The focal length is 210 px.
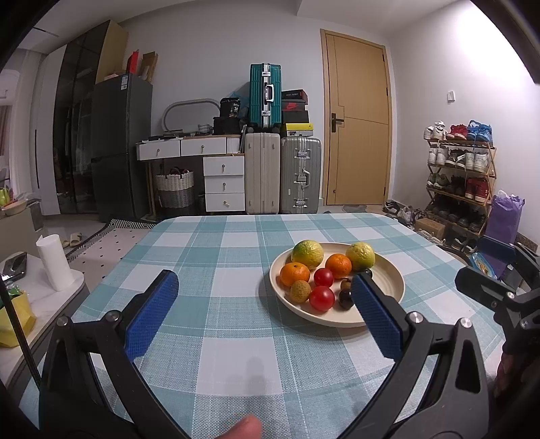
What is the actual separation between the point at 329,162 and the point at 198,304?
2.508 m

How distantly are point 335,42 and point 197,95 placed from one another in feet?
6.480

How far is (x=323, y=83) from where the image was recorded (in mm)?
2158

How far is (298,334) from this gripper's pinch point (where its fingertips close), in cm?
15.8

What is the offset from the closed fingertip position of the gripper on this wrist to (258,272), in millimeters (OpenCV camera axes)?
(-11, 75, 235)

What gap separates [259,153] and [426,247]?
164.4 centimetres

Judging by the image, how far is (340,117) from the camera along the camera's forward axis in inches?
91.03

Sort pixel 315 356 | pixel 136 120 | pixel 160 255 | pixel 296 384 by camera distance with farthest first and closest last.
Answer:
pixel 136 120, pixel 160 255, pixel 315 356, pixel 296 384

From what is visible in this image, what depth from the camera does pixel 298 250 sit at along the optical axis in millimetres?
352

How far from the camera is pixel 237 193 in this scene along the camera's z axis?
1950 mm

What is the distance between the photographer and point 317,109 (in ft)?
7.415

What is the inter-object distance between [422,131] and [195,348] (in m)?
2.866

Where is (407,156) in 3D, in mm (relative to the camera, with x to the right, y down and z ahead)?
(1915, -735, 2250)

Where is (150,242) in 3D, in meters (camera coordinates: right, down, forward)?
(-0.285, 0.077, 0.458)

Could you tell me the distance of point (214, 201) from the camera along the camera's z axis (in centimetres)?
197.5

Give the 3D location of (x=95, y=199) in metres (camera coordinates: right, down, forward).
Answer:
(-2.010, -0.146, 1.847)

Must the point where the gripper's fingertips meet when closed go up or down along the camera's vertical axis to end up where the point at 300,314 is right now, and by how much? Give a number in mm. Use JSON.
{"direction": "down", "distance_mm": 93}

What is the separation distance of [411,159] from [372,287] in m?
2.886

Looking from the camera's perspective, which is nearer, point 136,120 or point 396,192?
point 136,120

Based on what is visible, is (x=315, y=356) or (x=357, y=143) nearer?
(x=315, y=356)

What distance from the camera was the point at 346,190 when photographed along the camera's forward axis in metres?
2.615

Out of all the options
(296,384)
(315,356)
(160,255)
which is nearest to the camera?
(296,384)

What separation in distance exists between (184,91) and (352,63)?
2219mm

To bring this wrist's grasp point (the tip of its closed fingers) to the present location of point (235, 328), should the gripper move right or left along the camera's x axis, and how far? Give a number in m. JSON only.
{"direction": "left", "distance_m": 0.038}

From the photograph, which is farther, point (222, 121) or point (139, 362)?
point (222, 121)

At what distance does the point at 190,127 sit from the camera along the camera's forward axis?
2126 millimetres

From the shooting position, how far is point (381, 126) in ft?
7.764
